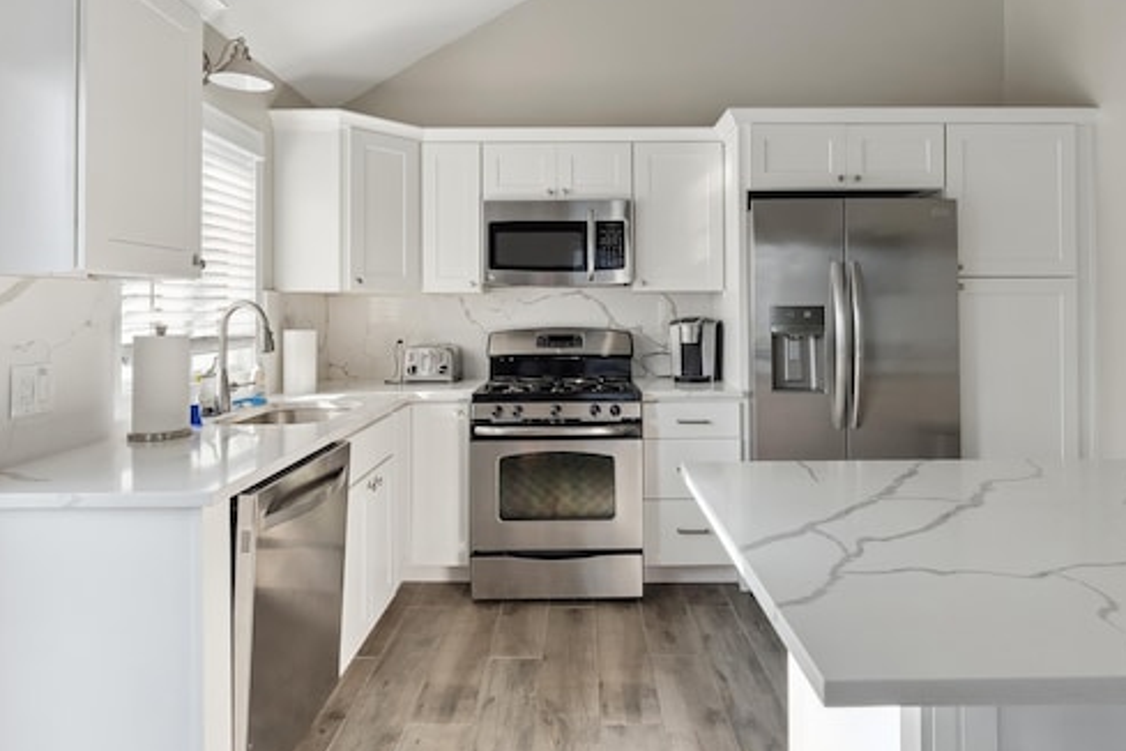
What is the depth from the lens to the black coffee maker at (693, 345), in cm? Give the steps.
Opposite edges: (696, 316), (696, 383)
True size across the line of sight ≈ 32.3 cm
Size in the image = 383 - 316 = 67 px
Focal length ≈ 760 px
Distance from the camera = focal length * true size / size in the image = 760 * 32.3 / 67 = 366.4 cm
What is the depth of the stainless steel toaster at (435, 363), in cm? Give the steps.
Opposite edges: (400, 364), (462, 364)
True size across the line of sight ≈ 30.6 cm
Size in the image = 462 - 400 = 62 px
Distance from the camera = focal length * true size / size in the image = 760 * 30.6 / 62 = 375.1 cm
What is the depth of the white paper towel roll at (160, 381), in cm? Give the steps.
Opposite edges: (157, 333), (157, 441)
True size across the line of sight ≈ 29.0 cm
Size in the image = 441 - 333 = 108 px
Distance from the camera = focal length * true size / size in the image = 760 * 29.0 / 108 = 204.1 cm
